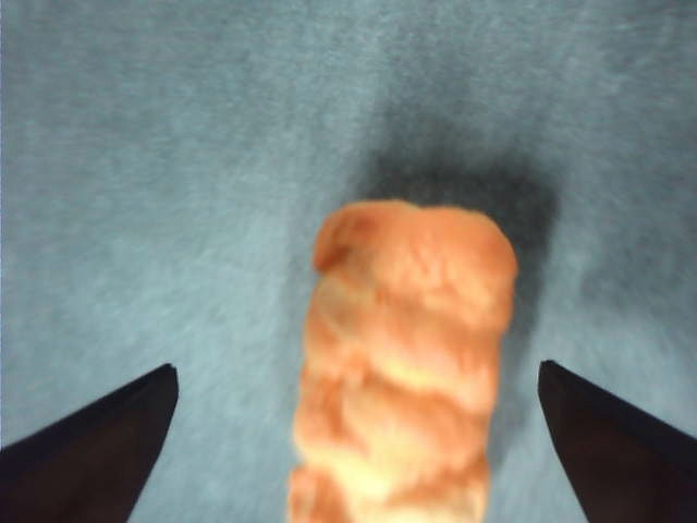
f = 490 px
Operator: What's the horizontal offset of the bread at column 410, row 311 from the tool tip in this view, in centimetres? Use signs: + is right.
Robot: +1
